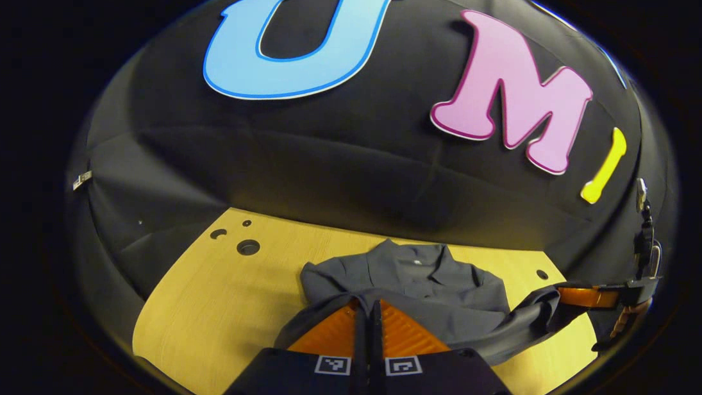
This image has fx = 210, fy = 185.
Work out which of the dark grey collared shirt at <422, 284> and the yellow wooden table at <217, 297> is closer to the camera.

the yellow wooden table

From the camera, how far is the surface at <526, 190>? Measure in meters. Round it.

roughly 0.34 meters

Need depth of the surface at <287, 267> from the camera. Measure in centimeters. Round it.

roughly 37 centimeters

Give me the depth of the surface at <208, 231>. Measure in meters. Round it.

roughly 0.41 meters

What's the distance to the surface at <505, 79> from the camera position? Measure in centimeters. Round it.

roughly 21 centimeters

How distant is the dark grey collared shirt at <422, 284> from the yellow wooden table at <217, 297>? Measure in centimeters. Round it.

roughly 41 centimeters

